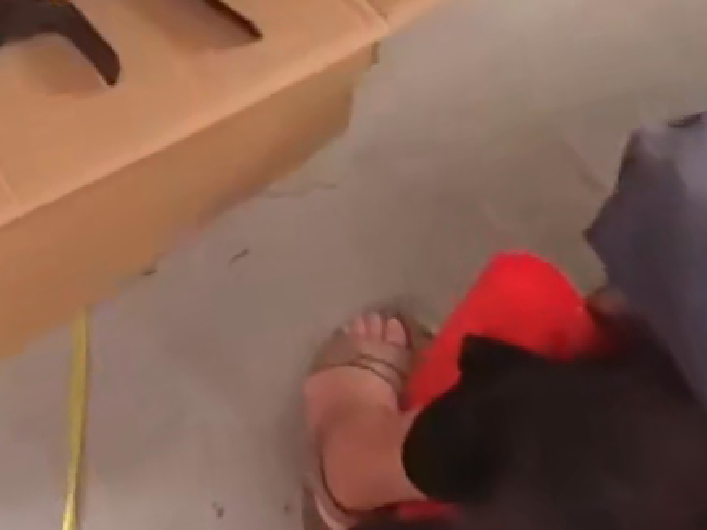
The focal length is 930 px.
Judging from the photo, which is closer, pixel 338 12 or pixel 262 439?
pixel 338 12

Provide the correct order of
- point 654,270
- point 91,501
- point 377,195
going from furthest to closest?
point 377,195 → point 91,501 → point 654,270

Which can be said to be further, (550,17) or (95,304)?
(550,17)

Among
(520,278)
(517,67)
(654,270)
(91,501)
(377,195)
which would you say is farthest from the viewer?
(517,67)

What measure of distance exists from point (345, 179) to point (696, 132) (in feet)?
1.903

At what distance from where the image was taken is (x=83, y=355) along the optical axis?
89.7cm

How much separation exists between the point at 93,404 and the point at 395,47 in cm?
63.5

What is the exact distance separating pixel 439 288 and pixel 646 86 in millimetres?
345

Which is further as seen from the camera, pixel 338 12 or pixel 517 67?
pixel 517 67

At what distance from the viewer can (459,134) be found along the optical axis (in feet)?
3.645

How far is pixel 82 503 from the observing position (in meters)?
0.856

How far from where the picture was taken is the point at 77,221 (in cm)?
91.0

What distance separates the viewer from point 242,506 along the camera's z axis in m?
0.873

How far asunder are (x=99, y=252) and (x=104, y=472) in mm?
215

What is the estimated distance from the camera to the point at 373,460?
82.4 centimetres

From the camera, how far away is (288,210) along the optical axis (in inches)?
39.19

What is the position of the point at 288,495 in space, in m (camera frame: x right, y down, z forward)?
(-0.062, 0.214, 0.885)

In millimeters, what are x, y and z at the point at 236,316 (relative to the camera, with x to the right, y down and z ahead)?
(-116, 50, 920)

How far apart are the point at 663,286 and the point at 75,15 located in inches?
14.84

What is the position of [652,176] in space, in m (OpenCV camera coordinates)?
(0.151, -0.046, 0.495)

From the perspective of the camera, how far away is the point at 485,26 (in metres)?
1.236

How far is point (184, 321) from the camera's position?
2.990ft

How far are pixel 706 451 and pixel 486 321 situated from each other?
6.64 inches
